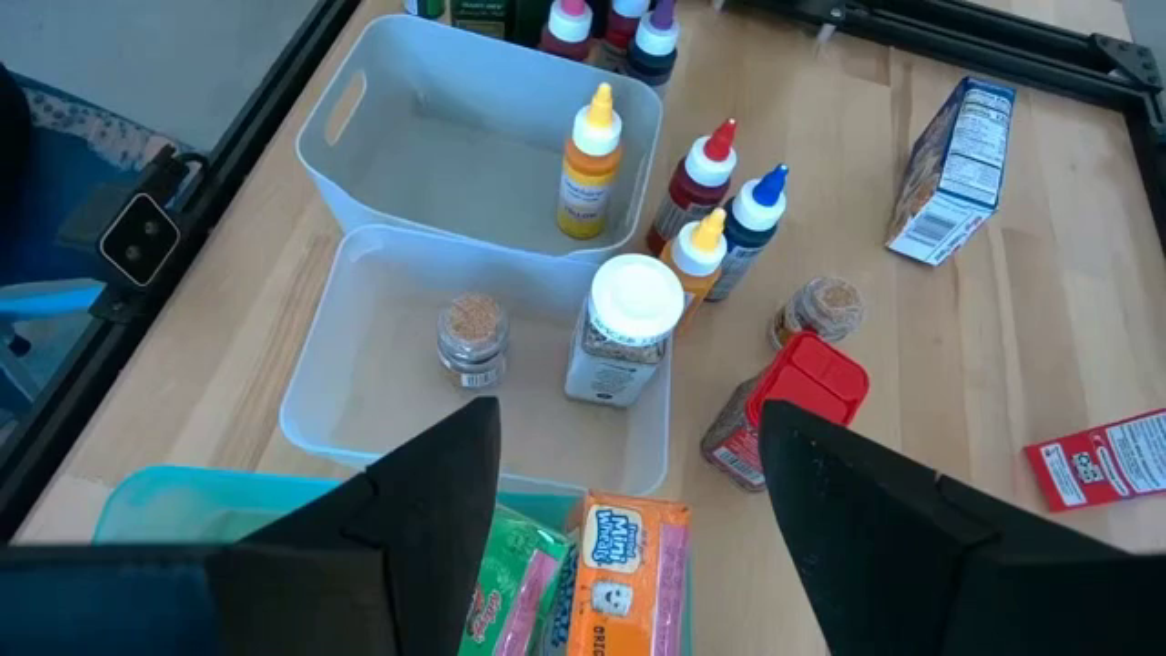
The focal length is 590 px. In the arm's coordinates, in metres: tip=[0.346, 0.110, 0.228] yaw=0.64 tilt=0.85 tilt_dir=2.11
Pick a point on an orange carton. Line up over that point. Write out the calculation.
Orange carton: at (633, 536)
Going straight down, the gripper lands at: (570, 526)
Gap right in the picture ~ 0.023 m
Gap up in the picture ~ -0.003 m
Picture right, in the arm's axes = (cos(yaw), sin(yaw)) = (cos(0.64), sin(0.64)) = (0.802, 0.597)
Picture up, in the arm's axes = (-sin(yaw), cos(yaw)) = (-0.597, 0.802)
Move = gap right * picture right + gap up * picture up = 0.023 * (0.802, 0.597) + (-0.003) * (-0.597, 0.802) = (0.020, 0.011) m
Target = tip + move = (0.346, 0.110) + (0.020, 0.011) = (0.366, 0.121) m
Distance to move = sqrt(0.020**2 + 0.011**2) = 0.023 m
Lined up before the move (within 0.02 m)? 0.023 >= 0.02, so no
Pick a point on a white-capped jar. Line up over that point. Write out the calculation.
White-capped jar: at (633, 308)
Going straight down, the gripper lands at: (570, 526)
Gap right in the picture ~ 0.030 m
Gap up in the picture ~ 0.100 m
Picture right, in the arm's axes = (cos(yaw), sin(yaw)) = (cos(0.64), sin(0.64)) = (0.802, 0.597)
Picture up, in the arm's axes = (-sin(yaw), cos(yaw)) = (-0.597, 0.802)
Move = gap right * picture right + gap up * picture up = 0.030 * (0.802, 0.597) + 0.100 * (-0.597, 0.802) = (-0.036, 0.098) m
Target = tip + move = (0.346, 0.110) + (-0.036, 0.098) = (0.310, 0.208) m
Distance to move = sqrt((-0.036)**2 + 0.098**2) = 0.104 m
Lined up before the move (within 0.02 m)? 0.104 >= 0.02, so no
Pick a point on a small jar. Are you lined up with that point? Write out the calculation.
Small jar: at (470, 321)
Going straight down, the gripper lands at: (570, 526)
Gap right in the picture ~ -0.047 m
Gap up in the picture ~ 0.112 m
Picture right, in the arm's axes = (cos(yaw), sin(yaw)) = (cos(0.64), sin(0.64)) = (0.802, 0.597)
Picture up, in the arm's axes = (-sin(yaw), cos(yaw)) = (-0.597, 0.802)
Move = gap right * picture right + gap up * picture up = -0.047 * (0.802, 0.597) + 0.112 * (-0.597, 0.802) = (-0.105, 0.062) m
Target = tip + move = (0.346, 0.110) + (-0.105, 0.062) = (0.241, 0.172) m
Distance to move = sqrt((-0.105)**2 + 0.062**2) = 0.122 m
Lined up (within 0.02 m)? 0.122 >= 0.02, so no
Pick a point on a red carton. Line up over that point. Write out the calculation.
Red carton: at (1099, 467)
Going straight down, the gripper lands at: (570, 526)
Gap right in the picture ~ 0.318 m
Gap up in the picture ~ 0.054 m
Picture right, in the arm's axes = (cos(yaw), sin(yaw)) = (cos(0.64), sin(0.64)) = (0.802, 0.597)
Picture up, in the arm's axes = (-sin(yaw), cos(yaw)) = (-0.597, 0.802)
Move = gap right * picture right + gap up * picture up = 0.318 * (0.802, 0.597) + 0.054 * (-0.597, 0.802) = (0.223, 0.233) m
Target = tip + move = (0.346, 0.110) + (0.223, 0.233) = (0.569, 0.343) m
Distance to move = sqrt(0.223**2 + 0.233**2) = 0.323 m
Lined up before the move (within 0.02 m)? 0.323 >= 0.02, so no
